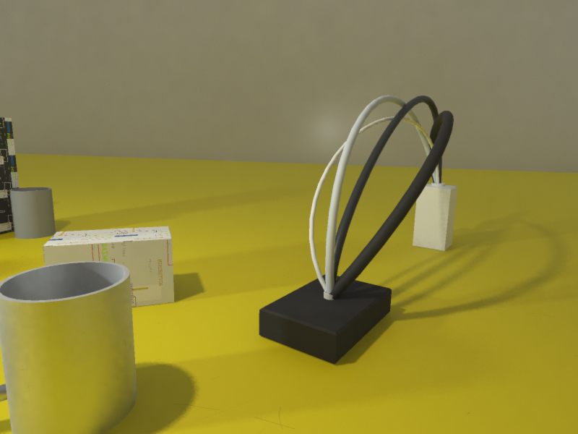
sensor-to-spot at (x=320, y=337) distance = 32.5 cm
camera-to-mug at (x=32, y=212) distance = 69.4 cm
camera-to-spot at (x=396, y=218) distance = 37.0 cm
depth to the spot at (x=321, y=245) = 69.9 cm
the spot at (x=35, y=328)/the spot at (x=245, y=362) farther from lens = the spot at (x=245, y=362)
